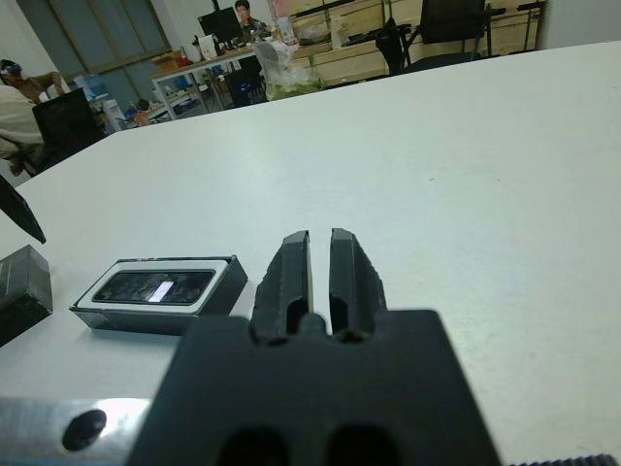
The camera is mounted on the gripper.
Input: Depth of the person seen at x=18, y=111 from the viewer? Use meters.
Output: 1.66
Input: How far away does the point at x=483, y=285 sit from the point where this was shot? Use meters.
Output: 0.16
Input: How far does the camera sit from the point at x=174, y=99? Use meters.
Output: 3.42
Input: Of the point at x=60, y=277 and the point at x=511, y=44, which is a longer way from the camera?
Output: point at x=511, y=44
